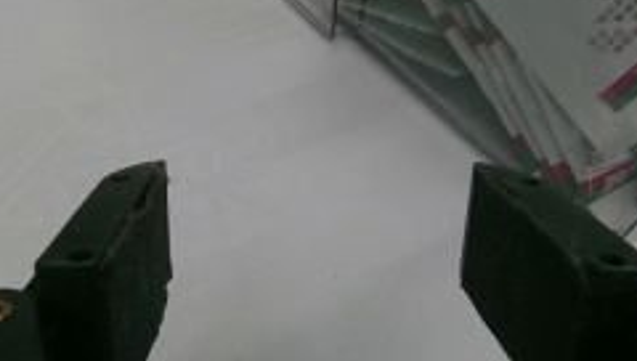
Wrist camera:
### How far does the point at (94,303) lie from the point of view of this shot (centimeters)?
7.2 centimeters.

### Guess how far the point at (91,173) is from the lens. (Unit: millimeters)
254 millimeters.

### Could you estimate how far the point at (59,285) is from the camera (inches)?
2.8 inches.

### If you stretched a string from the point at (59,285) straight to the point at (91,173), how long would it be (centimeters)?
19.6 centimeters.

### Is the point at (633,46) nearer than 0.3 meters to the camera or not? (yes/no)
Yes.

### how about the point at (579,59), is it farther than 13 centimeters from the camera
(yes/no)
Yes.

